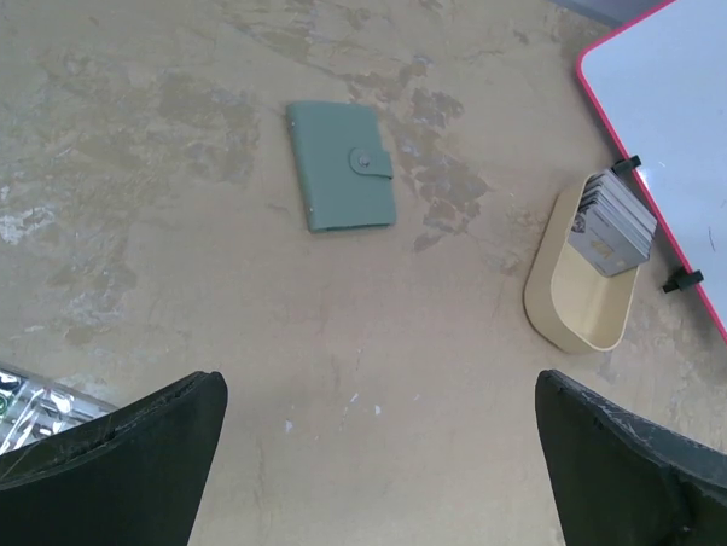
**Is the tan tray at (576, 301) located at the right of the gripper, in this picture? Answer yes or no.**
yes

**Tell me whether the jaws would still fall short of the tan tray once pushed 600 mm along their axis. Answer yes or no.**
no

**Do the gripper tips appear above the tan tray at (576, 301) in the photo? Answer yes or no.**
no

